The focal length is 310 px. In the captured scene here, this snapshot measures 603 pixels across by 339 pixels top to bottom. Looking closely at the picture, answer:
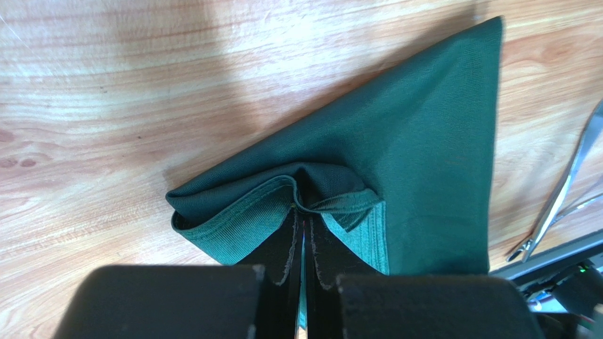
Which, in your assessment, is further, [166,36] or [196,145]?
[196,145]

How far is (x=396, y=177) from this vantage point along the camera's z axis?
0.168 metres

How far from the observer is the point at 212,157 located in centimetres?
12.4

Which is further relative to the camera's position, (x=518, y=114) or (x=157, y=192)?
(x=518, y=114)

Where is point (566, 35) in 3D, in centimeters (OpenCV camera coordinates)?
(12.2, -6.4, 14.1)

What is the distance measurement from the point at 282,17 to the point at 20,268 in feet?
0.488

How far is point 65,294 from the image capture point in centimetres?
14.8

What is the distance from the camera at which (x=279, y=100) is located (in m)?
0.116

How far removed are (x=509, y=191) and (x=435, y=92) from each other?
139mm

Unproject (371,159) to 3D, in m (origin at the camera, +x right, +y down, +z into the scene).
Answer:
(0.032, -0.006, 0.151)

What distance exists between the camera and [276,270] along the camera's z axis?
72 mm

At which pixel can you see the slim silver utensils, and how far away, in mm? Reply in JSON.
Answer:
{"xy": [563, 190], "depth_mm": 247}

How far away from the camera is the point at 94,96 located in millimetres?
95

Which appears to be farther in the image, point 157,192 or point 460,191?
point 460,191

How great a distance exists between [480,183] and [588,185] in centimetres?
16.1

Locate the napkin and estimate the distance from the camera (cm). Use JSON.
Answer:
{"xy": [424, 163], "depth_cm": 16.9}

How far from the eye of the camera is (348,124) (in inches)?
5.09

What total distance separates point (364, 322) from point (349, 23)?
10.1cm

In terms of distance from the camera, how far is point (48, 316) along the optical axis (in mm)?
154
